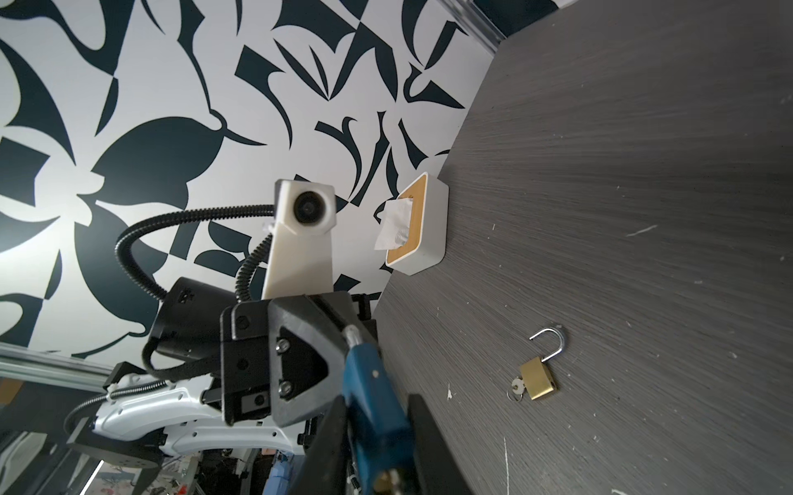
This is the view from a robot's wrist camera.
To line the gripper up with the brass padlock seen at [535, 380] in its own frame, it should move 17 cm to the right and 16 cm down.
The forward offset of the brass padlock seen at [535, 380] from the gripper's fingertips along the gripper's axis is 14 cm.
